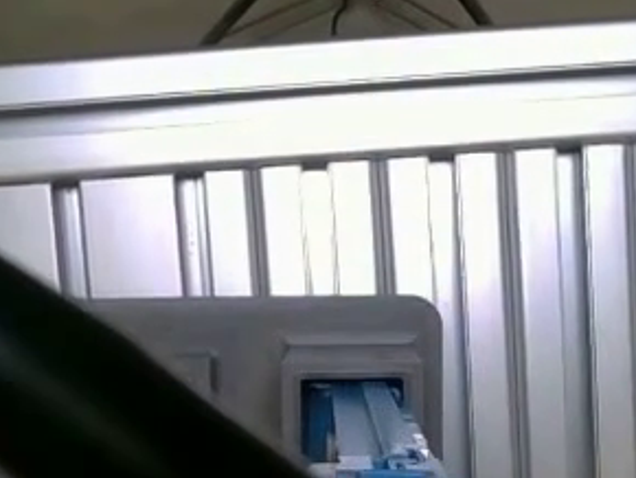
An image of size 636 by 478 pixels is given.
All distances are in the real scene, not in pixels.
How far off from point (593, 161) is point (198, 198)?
126 millimetres

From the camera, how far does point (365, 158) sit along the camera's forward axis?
0.28 metres

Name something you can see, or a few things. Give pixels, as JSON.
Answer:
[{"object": "thick black cable", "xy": [66, 444]}]

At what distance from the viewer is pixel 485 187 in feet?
0.91

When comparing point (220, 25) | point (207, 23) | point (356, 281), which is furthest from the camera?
point (207, 23)

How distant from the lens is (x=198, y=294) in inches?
10.85

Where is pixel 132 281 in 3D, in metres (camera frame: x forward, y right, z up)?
(0.277, -0.059, -0.014)

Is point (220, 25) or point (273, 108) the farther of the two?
point (220, 25)

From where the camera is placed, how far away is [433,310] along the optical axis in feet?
0.89

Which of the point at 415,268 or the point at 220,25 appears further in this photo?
the point at 220,25

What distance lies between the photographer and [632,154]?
0.28m

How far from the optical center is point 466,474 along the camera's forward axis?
27.3cm

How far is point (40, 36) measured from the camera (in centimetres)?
112.1

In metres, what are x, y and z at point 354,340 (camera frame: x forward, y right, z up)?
(0.261, 0.011, -0.031)

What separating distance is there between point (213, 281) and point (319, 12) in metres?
0.82

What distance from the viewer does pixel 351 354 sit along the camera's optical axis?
24.6 cm

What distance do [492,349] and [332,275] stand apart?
0.06m

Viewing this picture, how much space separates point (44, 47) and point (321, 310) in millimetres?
954
